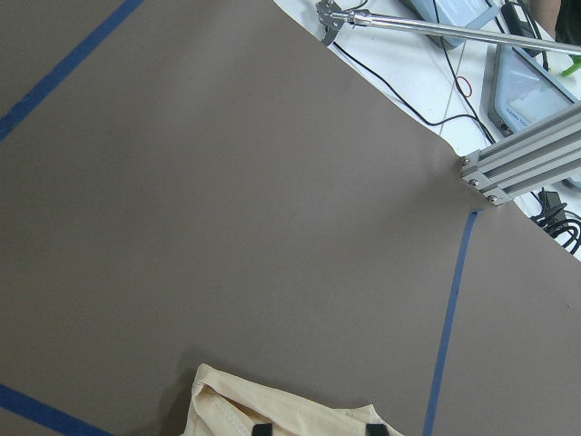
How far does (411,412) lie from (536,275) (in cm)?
26.1

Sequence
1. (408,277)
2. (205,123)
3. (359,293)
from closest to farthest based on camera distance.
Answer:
(205,123) < (359,293) < (408,277)

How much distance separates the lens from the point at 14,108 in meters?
0.279

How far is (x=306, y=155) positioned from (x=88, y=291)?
0.705 ft

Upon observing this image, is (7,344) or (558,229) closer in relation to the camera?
(7,344)

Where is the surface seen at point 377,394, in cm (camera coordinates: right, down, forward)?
(7.1, 14.4, 35.0)

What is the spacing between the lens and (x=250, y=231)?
0.338 metres

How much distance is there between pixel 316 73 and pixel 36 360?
1.125 feet

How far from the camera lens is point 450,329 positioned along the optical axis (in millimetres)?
413

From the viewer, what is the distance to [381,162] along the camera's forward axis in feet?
1.432

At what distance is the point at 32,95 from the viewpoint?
28.7 centimetres

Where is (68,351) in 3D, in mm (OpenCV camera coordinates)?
(-134, 79, 253)

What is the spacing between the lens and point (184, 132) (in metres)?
0.336

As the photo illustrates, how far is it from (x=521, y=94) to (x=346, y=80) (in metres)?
0.513

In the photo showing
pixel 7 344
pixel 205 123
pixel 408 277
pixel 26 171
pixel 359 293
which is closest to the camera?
pixel 7 344

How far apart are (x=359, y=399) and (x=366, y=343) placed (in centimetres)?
4.4

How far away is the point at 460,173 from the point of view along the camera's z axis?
489 millimetres

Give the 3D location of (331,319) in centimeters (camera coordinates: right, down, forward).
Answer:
(3.4, 8.2, 35.1)

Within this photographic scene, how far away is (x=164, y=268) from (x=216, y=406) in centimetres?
9.9

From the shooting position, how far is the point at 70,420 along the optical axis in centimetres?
24.4

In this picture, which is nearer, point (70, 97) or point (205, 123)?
point (70, 97)

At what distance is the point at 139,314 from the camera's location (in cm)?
27.9
